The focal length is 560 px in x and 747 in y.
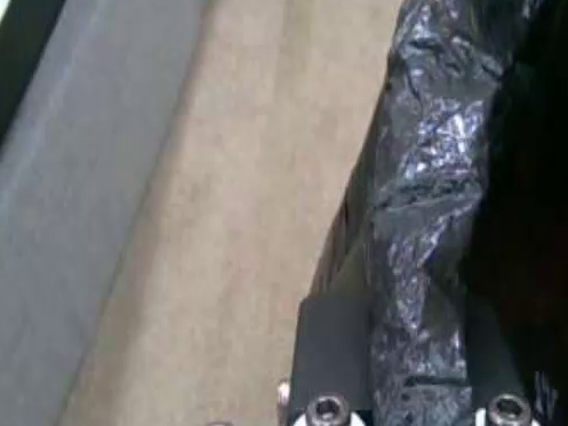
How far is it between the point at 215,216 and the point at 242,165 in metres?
0.063

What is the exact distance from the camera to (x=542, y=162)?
0.176 m

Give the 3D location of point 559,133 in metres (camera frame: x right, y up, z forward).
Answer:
(0.087, 0.019, 0.171)

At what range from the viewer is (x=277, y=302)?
58.0cm

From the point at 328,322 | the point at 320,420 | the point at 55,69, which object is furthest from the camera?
the point at 55,69

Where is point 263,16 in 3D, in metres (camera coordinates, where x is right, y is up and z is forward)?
(-0.027, 0.211, 0.834)

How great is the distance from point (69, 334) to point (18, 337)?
0.072 meters

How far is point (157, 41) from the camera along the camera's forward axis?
0.717m

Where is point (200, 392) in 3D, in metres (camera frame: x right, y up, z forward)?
(-0.081, -0.132, 0.551)

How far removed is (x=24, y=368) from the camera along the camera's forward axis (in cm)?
51.7

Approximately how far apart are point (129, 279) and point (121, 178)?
0.277 ft

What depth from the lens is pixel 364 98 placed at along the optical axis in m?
0.697

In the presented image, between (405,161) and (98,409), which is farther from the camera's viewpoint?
(98,409)

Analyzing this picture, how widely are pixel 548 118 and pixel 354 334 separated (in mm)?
94

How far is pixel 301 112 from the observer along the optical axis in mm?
713

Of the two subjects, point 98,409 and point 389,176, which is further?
point 98,409

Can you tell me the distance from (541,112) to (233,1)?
2.472ft

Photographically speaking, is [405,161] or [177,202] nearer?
[405,161]

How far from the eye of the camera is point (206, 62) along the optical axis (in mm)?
812

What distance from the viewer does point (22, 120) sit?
1.684 feet

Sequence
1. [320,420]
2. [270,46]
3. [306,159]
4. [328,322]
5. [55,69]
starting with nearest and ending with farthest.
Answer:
[320,420]
[328,322]
[55,69]
[306,159]
[270,46]

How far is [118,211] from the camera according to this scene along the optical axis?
0.645 m

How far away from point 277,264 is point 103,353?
19.5 cm
